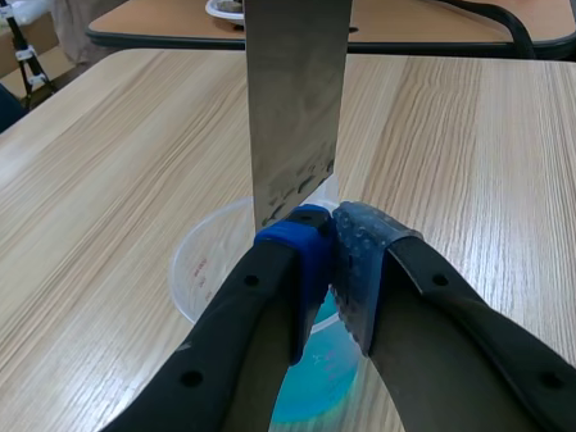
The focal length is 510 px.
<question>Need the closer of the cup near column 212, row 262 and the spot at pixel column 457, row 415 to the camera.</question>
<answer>spot at pixel column 457, row 415</answer>
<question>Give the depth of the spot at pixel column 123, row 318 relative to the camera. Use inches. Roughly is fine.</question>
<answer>13</answer>
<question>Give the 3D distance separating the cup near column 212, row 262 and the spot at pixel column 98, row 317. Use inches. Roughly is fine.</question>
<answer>5</answer>
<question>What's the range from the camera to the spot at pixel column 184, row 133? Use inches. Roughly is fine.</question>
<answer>19</answer>
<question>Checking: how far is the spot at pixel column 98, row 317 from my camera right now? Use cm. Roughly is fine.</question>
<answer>33</answer>
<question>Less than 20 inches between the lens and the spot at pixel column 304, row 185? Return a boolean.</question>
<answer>True</answer>
